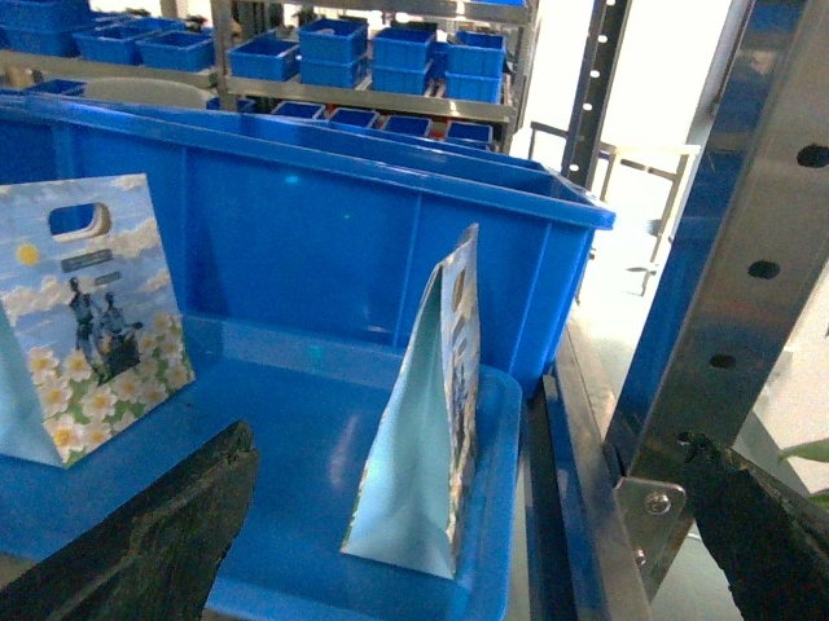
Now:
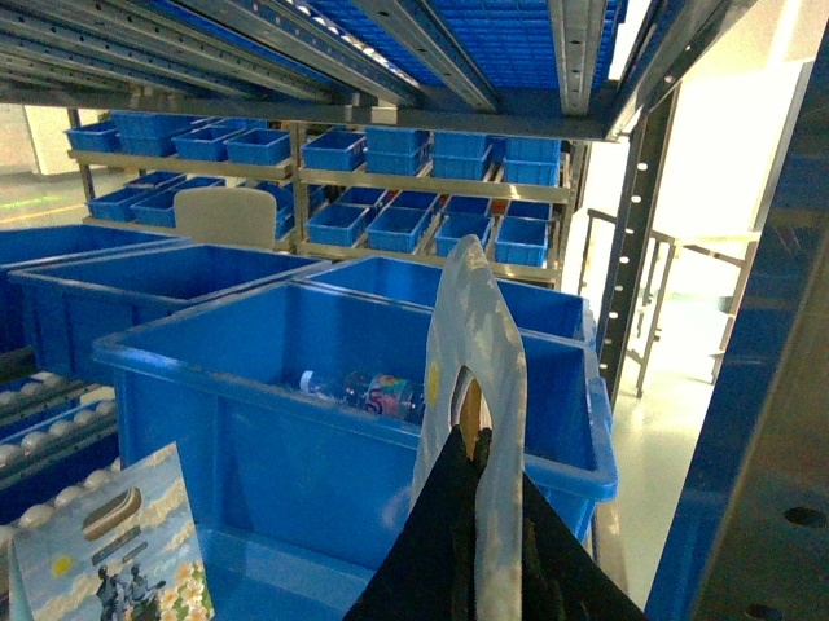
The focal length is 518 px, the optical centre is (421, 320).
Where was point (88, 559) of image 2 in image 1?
[57, 262]
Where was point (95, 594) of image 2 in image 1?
[68, 305]
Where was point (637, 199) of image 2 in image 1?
[599, 39]
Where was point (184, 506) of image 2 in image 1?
[158, 250]
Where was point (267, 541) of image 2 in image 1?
[246, 323]
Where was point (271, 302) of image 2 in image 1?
[222, 131]
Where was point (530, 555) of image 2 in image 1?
on the gripper
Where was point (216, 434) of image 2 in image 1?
[185, 197]
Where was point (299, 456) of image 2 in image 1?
[281, 214]
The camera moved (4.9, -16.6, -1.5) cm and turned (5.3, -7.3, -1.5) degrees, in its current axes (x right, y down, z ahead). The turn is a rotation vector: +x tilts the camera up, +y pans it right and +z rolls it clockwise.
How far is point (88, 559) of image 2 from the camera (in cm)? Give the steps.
Same point in image 1: (57, 262)
Lens distortion: small
Without the rotation = (57, 262) rotated by (-5.3, 7.3, 1.5) degrees = (151, 305)
Parallax in y = 305 − 559 = -254 px
Pixels from centre = 305 − 320 = -15 px
Depth = (focal length × move down − pixels from centre × move ahead) ÷ parallax = (518 × (-16.6) − (-15) × (-1.5)) ÷ (-254) = (-8598.8 − 22.5) ÷ (-254) = -8621.3 ÷ (-254) = 33.9 cm
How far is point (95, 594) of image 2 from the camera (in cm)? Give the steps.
Same point in image 1: (68, 305)
Lens distortion: small
Without the rotation = (68, 305) rotated by (-5.3, 7.3, 1.5) degrees = (157, 345)
Parallax in y = 345 − 594 = -249 px
Pixels from centre = 345 − 320 = 25 px
Depth = (focal length × move down − pixels from centre × move ahead) ÷ parallax = (518 × (-16.6) − 25 × (-1.5)) ÷ (-249) = (-8598.8 − (-37.5)) ÷ (-249) = -8561.3 ÷ (-249) = 34.4 cm
